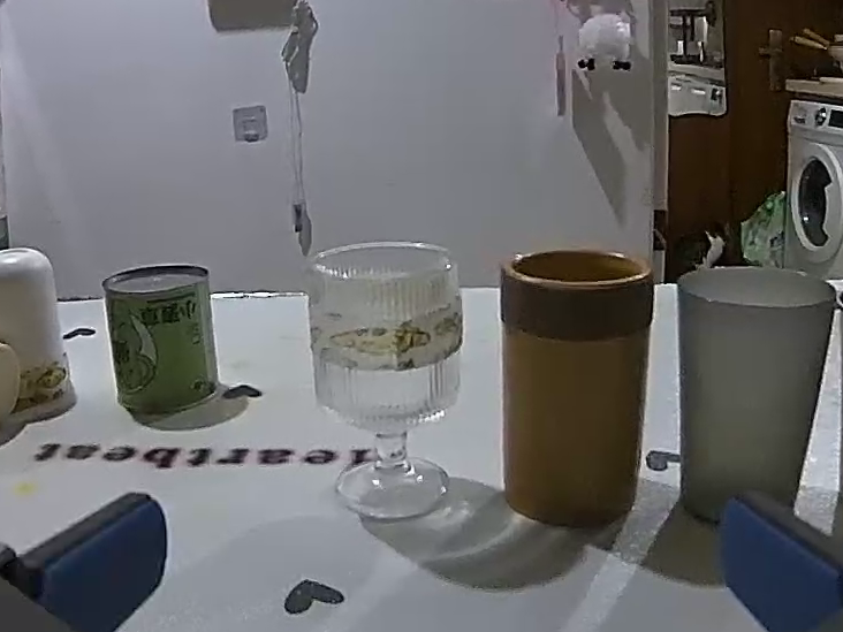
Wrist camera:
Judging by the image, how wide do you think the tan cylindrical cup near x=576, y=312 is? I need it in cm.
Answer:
6.3 centimeters.
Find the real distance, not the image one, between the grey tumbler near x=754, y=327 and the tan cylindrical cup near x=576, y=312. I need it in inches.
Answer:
3.0 inches.
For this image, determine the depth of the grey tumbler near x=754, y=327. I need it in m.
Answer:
0.340 meters.
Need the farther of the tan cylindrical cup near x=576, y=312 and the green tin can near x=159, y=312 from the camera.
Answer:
The green tin can.
